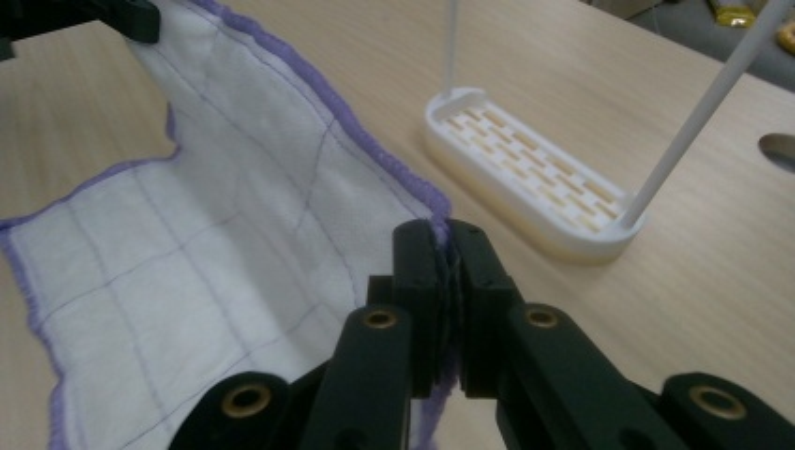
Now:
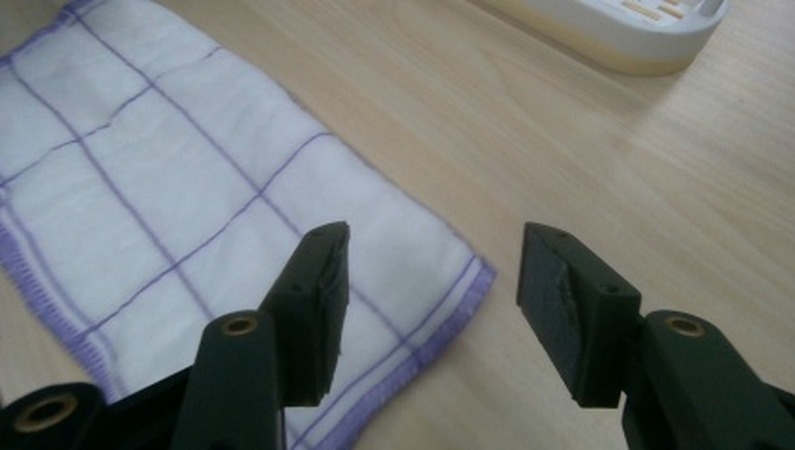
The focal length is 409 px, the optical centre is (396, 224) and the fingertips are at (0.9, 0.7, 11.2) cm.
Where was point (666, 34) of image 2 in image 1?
[590, 241]
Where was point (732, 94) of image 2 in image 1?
[649, 291]
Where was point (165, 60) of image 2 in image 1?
[194, 223]
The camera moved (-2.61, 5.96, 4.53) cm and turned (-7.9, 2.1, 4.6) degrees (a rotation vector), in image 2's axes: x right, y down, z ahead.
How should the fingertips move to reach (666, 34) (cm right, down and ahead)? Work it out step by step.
Match in image 1: (590, 241)
Lens distortion: small
Without the rotation = (590, 241) rotated by (7.9, -2.1, -4.6) degrees = (572, 170)
Disparity in y = 170 − 34 = 136 px
Pixels from centre = 170 − 224 = -54 px
Depth = (focal length × move down − pixels from centre × move ahead) / disparity = (409 × 5.96 − (-54) × 4.53) / 136 = (2437.64 − (-244.62)) / 136 = 2682.26 / 136 = 19.7 cm
Right of the camera ≈ 13.1 cm
Down from the camera ≈ -9.3 cm
Offset = (right, down, depth) − fingertips = (13.1, -9.3, 19.7) − (0.9, 0.7, 11.2) = (12.2, -10.0, 8.5) cm
Is that point where the fingertips would close? no
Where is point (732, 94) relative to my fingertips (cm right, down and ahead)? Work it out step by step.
Match in image 1: (649, 291)
Lens distortion: small
Without the rotation = (649, 291) rotated by (7.9, -2.1, -4.6) degrees = (629, 214)
Disparity in y = 214 − 94 = 120 px
Pixels from centre = 214 − 224 = -10 px
Depth = (focal length × move down − pixels from centre × move ahead) / disparity = (409 × 5.96 − (-10) × 4.53) / 120 = (2437.64 − (-45.3)) / 120 = 2482.94 / 120 = 20.7 cm
Right of the camera ≈ 17.2 cm
Down from the camera ≈ -6.7 cm
Offset = (right, down, depth) − fingertips = (17.2, -6.7, 20.7) − (0.9, 0.7, 11.2) = (16.3, -7.4, 9.5) cm
Is that point where the fingertips would close? no
